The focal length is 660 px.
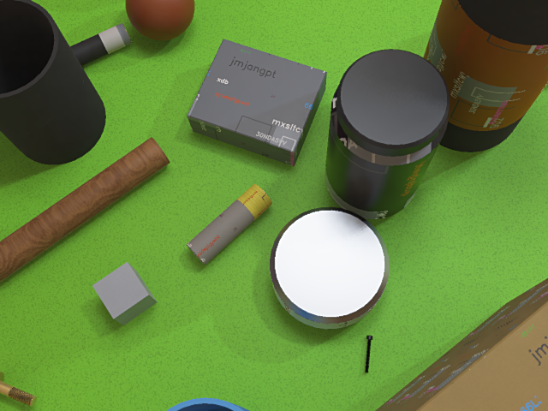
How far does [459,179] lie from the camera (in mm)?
519

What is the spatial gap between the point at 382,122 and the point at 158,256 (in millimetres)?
212

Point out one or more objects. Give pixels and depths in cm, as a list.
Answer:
- bolt [16,392]: 46.7 cm
- can [329,267]: 46.4 cm
- jar [384,131]: 38.7 cm
- box [258,102]: 51.3 cm

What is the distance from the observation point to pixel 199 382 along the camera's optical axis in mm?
477

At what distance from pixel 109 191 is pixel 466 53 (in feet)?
0.90

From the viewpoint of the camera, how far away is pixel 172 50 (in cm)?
56.6

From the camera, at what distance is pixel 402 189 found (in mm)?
450

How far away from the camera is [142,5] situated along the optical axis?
0.52 meters

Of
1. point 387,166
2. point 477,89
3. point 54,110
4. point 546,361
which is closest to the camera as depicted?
point 546,361

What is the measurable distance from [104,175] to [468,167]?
283 millimetres

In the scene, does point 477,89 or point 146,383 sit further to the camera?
point 146,383

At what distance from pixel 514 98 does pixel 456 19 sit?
0.249ft

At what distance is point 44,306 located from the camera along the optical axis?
499 millimetres

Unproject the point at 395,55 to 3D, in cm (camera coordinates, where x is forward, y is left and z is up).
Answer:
(40.3, -7.4, 9.2)

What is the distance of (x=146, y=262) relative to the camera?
19.95 inches

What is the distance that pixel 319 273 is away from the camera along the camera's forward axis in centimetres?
46.3

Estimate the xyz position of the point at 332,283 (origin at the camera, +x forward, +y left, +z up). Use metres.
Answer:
(0.460, -0.041, -0.055)

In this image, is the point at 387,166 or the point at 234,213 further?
the point at 234,213
